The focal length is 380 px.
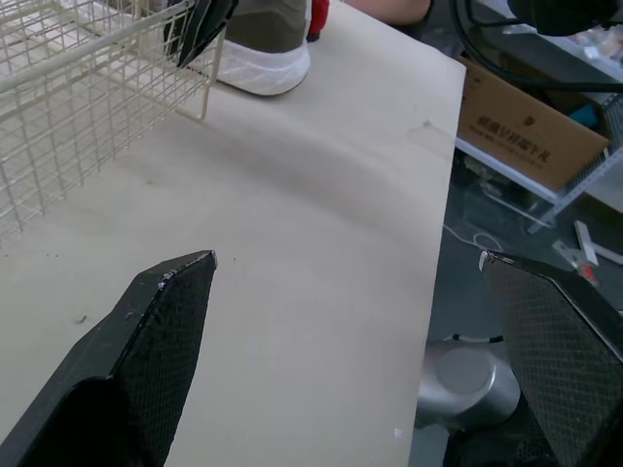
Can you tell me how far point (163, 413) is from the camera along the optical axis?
0.227ft

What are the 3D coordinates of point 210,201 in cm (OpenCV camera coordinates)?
(-7.2, -2.2, 27.1)

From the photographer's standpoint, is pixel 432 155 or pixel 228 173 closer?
pixel 228 173

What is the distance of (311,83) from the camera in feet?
1.396

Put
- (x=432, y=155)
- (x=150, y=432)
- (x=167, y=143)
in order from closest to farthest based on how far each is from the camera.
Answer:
(x=150, y=432) → (x=167, y=143) → (x=432, y=155)

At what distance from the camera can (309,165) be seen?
33.5cm

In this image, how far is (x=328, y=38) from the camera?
0.513 meters

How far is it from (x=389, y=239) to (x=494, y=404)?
0.650 feet

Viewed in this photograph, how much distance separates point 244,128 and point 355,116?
13.9 centimetres

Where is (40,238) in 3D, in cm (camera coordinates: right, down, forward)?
(-15.2, 0.3, 21.1)

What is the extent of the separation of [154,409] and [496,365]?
15.42 inches

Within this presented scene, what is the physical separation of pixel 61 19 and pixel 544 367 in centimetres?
36.5

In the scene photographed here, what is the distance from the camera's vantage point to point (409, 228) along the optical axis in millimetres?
332

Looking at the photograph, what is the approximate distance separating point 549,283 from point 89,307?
20.6 centimetres

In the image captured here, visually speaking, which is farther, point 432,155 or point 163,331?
point 432,155

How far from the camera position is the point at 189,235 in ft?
0.809

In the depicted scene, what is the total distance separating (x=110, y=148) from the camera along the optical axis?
0.873 feet

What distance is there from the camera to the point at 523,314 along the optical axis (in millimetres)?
82

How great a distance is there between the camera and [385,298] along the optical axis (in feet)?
0.892

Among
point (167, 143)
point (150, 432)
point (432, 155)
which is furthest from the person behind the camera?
point (432, 155)

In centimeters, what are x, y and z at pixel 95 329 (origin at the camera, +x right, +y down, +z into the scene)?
(-3.7, 1.6, 6.4)

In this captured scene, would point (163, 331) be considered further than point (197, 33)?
No

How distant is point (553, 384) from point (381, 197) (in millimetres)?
279
